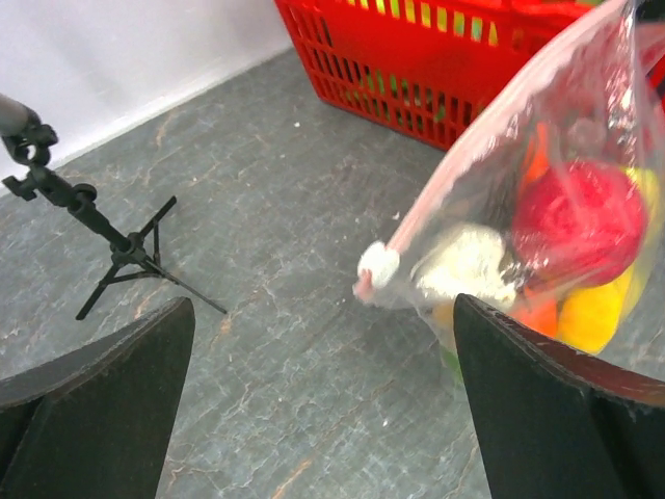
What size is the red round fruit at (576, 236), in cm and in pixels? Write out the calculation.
Real span ≈ 5.8 cm
Endpoints: (570, 278), (589, 162)
Apparent span = √((589 - 570)² + (278 - 162)²) = 118 px
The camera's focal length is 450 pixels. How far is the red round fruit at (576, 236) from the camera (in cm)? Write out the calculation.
Distance = focal length · real span / apparent span = 450 · 5.8 / 118 = 22.1 cm
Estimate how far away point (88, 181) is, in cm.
64.0
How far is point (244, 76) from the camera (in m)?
0.681
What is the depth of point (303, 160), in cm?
58.5
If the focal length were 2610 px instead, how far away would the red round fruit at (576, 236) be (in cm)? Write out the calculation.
Distance = focal length · real span / apparent span = 2610 · 5.8 / 118 = 128.3 cm
